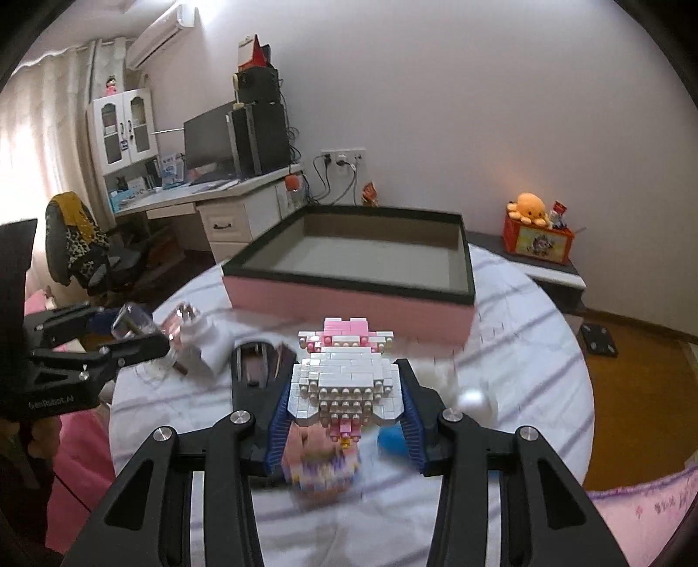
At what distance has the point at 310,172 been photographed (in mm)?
1391

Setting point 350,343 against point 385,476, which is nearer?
point 350,343

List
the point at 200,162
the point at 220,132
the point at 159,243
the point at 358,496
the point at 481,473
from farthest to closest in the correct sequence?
the point at 159,243, the point at 200,162, the point at 220,132, the point at 358,496, the point at 481,473

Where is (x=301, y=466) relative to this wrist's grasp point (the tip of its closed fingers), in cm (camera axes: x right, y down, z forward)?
(-2.7, 6.5, 1.1)

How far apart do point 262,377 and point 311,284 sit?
0.333 ft

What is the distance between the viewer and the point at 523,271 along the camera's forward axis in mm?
911

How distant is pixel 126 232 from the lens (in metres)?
1.649

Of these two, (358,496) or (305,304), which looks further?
(305,304)

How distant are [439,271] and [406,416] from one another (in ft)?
0.981

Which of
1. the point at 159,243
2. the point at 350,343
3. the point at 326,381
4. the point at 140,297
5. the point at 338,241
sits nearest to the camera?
the point at 326,381

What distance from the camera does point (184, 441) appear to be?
0.065m

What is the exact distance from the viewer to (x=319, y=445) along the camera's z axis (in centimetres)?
14.7

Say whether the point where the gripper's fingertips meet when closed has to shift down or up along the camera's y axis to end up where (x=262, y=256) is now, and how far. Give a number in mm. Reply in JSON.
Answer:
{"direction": "up", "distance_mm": 98}

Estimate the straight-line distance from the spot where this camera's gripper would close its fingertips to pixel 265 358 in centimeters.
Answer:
13.2

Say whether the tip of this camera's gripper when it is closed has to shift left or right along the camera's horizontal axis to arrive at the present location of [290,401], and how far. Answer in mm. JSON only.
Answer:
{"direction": "left", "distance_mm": 21}

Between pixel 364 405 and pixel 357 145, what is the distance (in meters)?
1.399

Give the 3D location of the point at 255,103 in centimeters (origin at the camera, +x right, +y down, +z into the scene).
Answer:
(-41.2, -91.8, 96.5)

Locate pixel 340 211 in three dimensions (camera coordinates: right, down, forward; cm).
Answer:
(-0.5, -15.2, 45.3)

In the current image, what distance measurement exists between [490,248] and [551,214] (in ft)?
1.384

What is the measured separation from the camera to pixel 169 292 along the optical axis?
1772 mm

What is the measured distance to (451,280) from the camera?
13.10 inches

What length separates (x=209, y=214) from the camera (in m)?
1.106

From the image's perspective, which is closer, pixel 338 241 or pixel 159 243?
pixel 338 241

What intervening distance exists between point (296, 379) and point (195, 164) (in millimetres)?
1866

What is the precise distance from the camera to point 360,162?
4.155 ft

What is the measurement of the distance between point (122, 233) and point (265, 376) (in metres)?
2.325

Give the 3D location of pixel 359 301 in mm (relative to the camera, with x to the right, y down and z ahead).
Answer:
(15, 2, 256)
